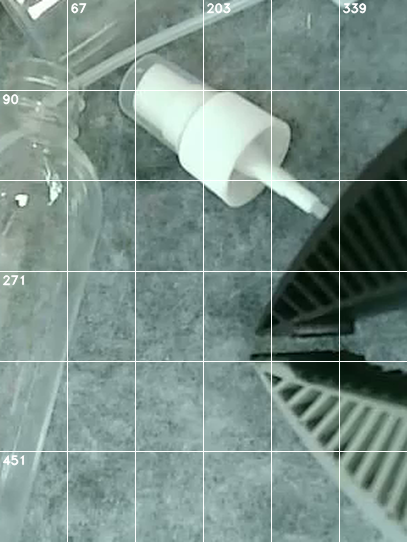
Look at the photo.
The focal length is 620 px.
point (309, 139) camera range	163 mm
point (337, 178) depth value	159 mm
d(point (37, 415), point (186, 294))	54 mm
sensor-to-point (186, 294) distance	165 mm
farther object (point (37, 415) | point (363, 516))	Point (37, 415)
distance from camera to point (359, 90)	162 mm
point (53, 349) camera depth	173 mm
